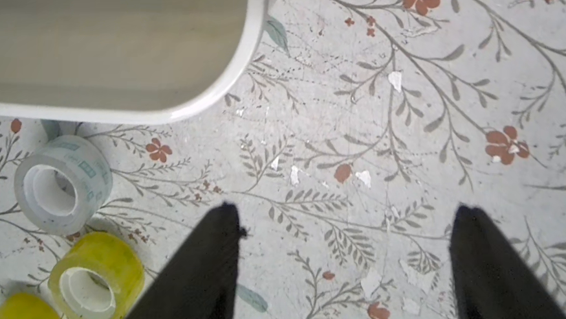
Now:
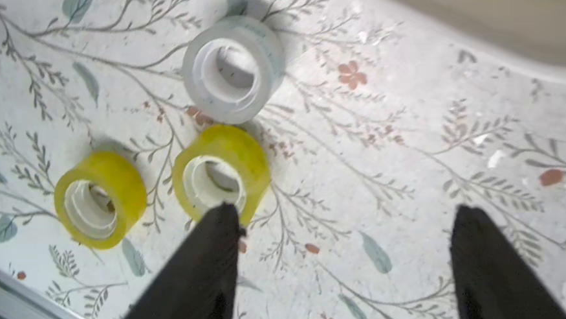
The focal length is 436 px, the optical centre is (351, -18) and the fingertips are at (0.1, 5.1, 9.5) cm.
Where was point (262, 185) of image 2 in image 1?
[130, 275]
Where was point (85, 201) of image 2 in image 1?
out of view
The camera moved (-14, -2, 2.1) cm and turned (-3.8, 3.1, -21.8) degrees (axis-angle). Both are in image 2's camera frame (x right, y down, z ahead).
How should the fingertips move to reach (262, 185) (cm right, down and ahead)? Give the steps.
Match in image 1: (130, 275)
Lens distortion: small
Without the rotation = (130, 275) rotated by (3.8, -3.1, 21.8) degrees = (19, 139)
Disparity in x = 19 - 262 = -243 px
Pixels from centre = 19 - 351 = -332 px
Depth = (focal length * move right - pixels from centre * move ahead) / disparity = (436 * (-14) - (-332) * 2.1) / (-243) = (-6104 - (-697.2)) / (-243) = -5406.8 / (-243) = 22.3 cm
Right of the camera: about -4.6 cm
Down from the camera: about 9.6 cm
From the fingertips = (right, down, depth) - fingertips = (-4.6, 9.6, 22.3) - (0.1, 5.1, 9.5) = (-4.7, 4.5, 12.8) cm
Is that point where the fingertips would close? no
